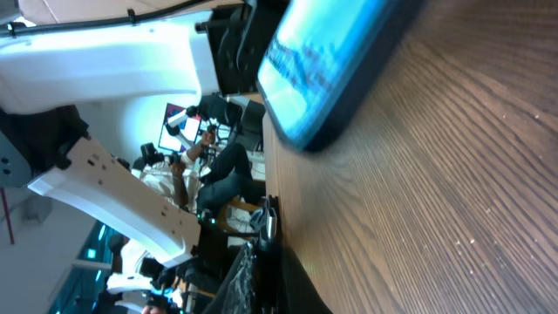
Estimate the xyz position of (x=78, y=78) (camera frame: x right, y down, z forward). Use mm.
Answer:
(-158, -62, 223)

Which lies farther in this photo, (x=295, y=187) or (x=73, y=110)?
(x=295, y=187)

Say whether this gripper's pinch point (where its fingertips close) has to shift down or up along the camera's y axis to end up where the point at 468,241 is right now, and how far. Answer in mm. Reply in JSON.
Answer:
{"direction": "down", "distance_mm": 24}

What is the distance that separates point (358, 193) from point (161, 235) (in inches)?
10.10

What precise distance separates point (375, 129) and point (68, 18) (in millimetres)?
936

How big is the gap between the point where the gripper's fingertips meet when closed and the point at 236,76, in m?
0.165

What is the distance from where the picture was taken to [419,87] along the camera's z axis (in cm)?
28.0

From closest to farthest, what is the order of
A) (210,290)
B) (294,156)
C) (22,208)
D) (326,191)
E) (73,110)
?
1. (73,110)
2. (326,191)
3. (210,290)
4. (294,156)
5. (22,208)

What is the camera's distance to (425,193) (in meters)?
0.237

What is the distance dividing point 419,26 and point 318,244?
0.941ft

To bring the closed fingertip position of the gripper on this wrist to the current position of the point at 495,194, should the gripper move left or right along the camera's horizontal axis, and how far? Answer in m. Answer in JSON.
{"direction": "right", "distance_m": 0.145}

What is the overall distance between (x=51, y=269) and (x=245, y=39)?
183.52 inches

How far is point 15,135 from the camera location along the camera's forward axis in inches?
9.45

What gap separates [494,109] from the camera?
202 millimetres

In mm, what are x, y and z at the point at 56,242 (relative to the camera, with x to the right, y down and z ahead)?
(-2937, 1150, 3736)

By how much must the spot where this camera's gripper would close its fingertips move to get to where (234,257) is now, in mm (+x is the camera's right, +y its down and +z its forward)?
(-66, 127, 353)

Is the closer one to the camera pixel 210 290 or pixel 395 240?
pixel 395 240

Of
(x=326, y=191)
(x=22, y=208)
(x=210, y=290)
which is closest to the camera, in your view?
(x=326, y=191)

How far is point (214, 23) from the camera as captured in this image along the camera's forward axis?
0.663 feet

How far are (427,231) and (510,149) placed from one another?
83 mm

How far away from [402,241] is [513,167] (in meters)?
0.103

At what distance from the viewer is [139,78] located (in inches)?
8.93

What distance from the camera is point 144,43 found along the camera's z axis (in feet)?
0.691

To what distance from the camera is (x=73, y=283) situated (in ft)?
11.820

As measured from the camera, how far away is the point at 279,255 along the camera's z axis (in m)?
0.084

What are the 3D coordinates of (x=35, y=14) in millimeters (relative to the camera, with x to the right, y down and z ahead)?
(-695, -407, 810)

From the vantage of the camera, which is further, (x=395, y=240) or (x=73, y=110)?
(x=73, y=110)
